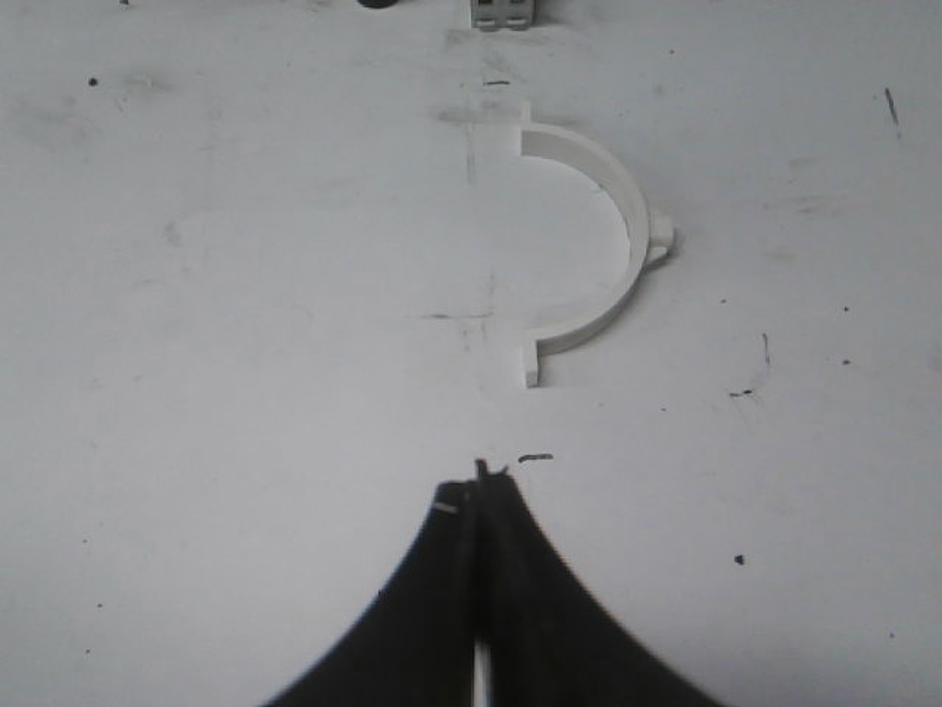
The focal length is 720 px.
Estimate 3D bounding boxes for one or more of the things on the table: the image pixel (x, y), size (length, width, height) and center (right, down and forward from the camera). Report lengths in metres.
white semicircular plastic bracket: [649, 231], [0.145, 0.072, 0.019], [0.060, -0.053, 0.352] m

